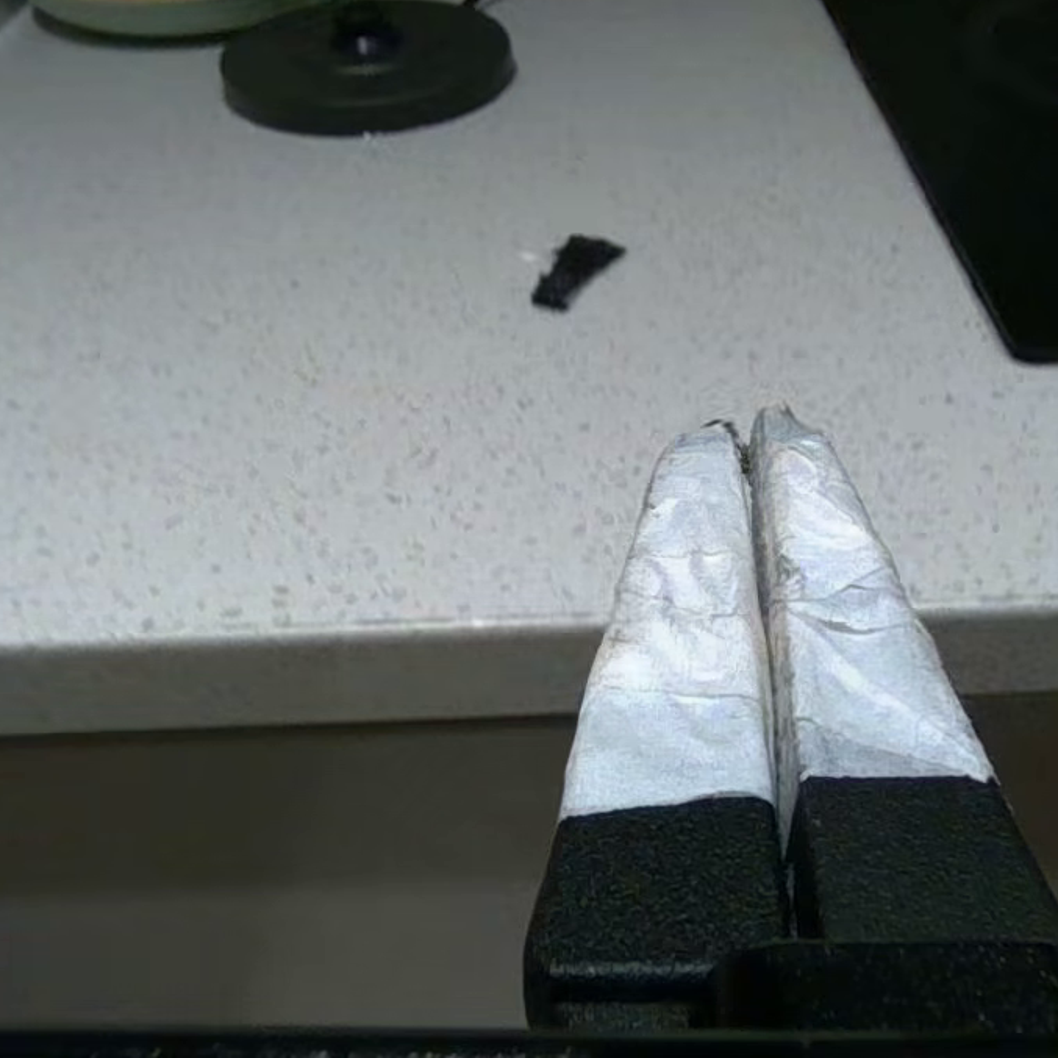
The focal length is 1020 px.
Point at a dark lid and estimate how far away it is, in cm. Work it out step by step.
Position in the image: (355, 67)
Opposite edges: (223, 78), (509, 53)
Size in the image = sqrt((509 - 223)^2 + (78 - 53)^2) = 287 px
True size: about 13.4 cm
Distance from the camera = focal length * true size / size in the image = 1020 * 13.4 / 287 = 47.6 cm
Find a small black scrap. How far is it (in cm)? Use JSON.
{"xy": [583, 255], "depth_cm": 38.1}
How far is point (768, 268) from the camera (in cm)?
37.8
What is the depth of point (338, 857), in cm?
36.5
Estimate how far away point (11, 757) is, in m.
0.304
